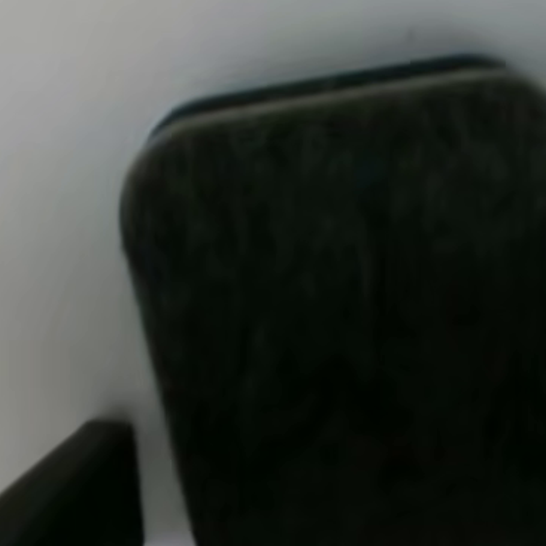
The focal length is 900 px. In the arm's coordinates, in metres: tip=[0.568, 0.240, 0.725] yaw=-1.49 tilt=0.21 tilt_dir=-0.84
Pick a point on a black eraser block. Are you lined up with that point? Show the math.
Black eraser block: pixel (363, 340)
Spot straight below the gripper: (395, 446)
Error right in the image ≈ -0.006 m
Error up in the image ≈ 0.022 m
Image right, in the arm's axes = (cos(yaw), sin(yaw)) = (cos(-1.49), sin(-1.49)) = (0.081, -0.997)
Image up, in the arm's axes = (-sin(yaw), cos(yaw)) = (0.997, 0.081)
Move = error right × image right + error up × image up = -0.006 × (0.081, -0.997) + 0.022 × (0.997, 0.081) = (0.021, 0.008) m
Target = tip + move = (0.568, 0.240) + (0.021, 0.008) = (0.589, 0.248) m
Length of the move = √(0.021² + 0.008²) = 0.022 m
Lined up (within 0.02 m)? 0.022 ≥ 0.02, so no
